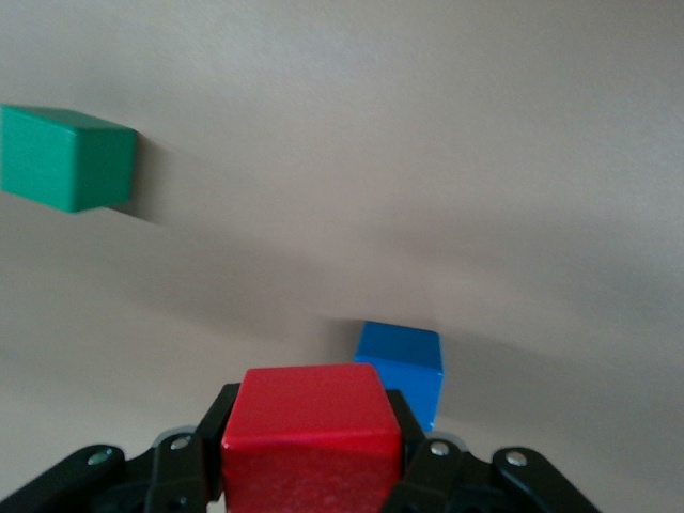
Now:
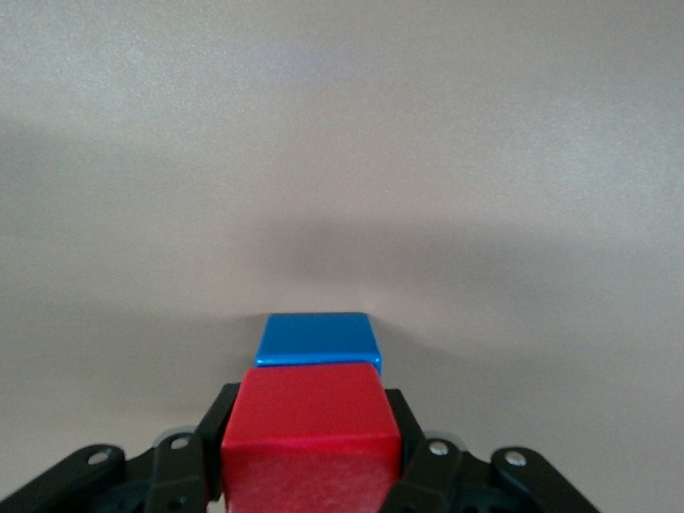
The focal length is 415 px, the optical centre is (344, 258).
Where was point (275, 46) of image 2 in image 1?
[399, 130]
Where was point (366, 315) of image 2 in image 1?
[438, 335]
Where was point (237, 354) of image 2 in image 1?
[338, 345]
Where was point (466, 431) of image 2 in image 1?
[505, 438]
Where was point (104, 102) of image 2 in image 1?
[273, 158]
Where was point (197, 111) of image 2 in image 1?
[335, 171]
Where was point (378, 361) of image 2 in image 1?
[441, 375]
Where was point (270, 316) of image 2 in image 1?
[365, 324]
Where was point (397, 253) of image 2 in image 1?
[469, 293]
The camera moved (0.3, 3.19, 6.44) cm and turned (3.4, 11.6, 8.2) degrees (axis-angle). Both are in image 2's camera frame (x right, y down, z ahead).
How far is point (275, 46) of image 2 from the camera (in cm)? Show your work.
Match in image 1: (399, 130)
Lens distortion: small
Without the rotation = (399, 130) rotated by (-3.4, -11.6, -8.2) degrees = (298, 156)
Shift in y = 156 - 46 = 110 px
Pixels from centre = 156 - 258 = -102 px
Depth = (focal length · move down - pixels from centre · move ahead) / shift = (415 · 3.19 - (-102) · 6.44) / 110 = (1323.85 - (-656.88)) / 110 = 1980.73 / 110 = 18.0 cm
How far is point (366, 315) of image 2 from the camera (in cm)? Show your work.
Match in image 1: (438, 335)
Lens distortion: small
Without the rotation = (438, 335) rotated by (-3.4, -11.6, -8.2) degrees = (365, 350)
Shift in y = 350 - 315 = 35 px
Pixels from centre = 350 - 258 = 92 px
Depth = (focal length · move down - pixels from centre · move ahead) / shift = (415 · 3.19 - 92 · 6.44) / 35 = (1323.85 - 592.48) / 35 = 731.37 / 35 = 20.9 cm
